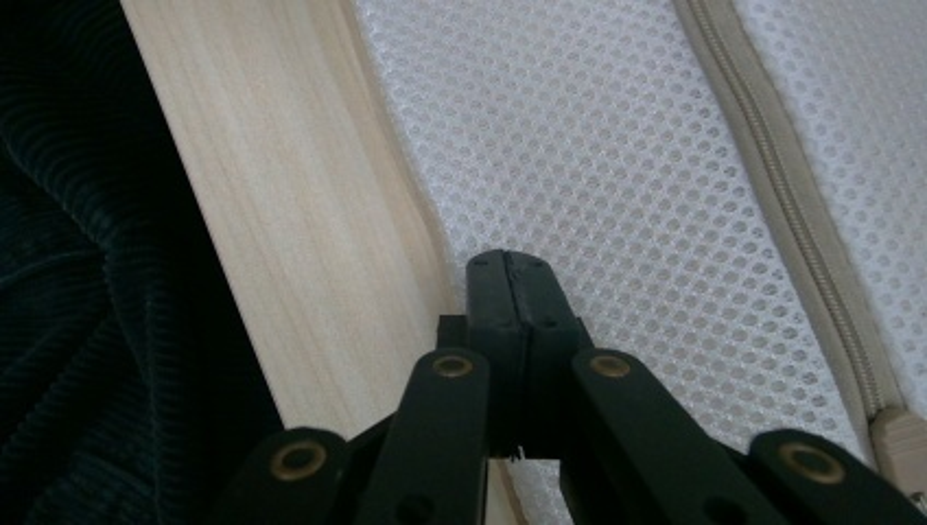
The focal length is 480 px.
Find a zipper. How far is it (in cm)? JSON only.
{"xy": [785, 208], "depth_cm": 10.9}
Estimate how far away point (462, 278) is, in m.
0.11
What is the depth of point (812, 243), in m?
0.11
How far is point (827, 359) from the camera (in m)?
0.11
